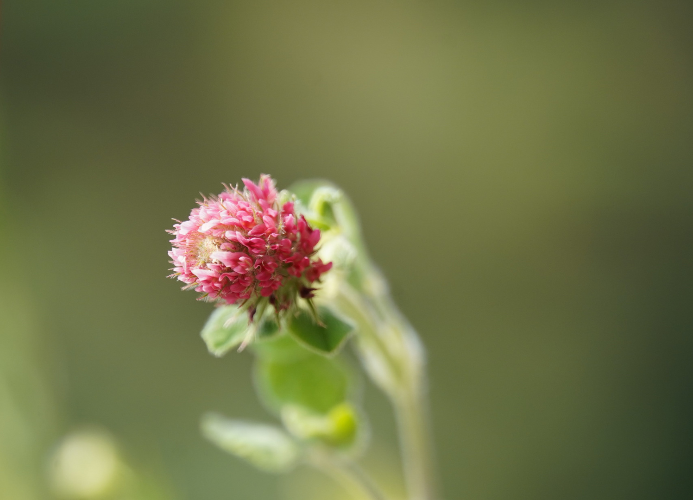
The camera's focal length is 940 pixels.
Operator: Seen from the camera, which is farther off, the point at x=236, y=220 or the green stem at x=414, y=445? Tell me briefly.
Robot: The farther one is the green stem at x=414, y=445.
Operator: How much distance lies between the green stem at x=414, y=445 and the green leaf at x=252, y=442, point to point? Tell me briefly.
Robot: I'd say 2.1 cm.
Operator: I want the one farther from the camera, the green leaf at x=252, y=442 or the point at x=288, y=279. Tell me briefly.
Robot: The green leaf at x=252, y=442, it's more distant.
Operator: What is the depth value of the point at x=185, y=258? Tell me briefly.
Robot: 9.4 cm or so.
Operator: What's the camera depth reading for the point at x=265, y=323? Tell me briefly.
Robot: I'd say 10.1 cm.
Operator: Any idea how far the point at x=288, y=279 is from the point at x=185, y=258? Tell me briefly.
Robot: Estimated: 1.1 cm.
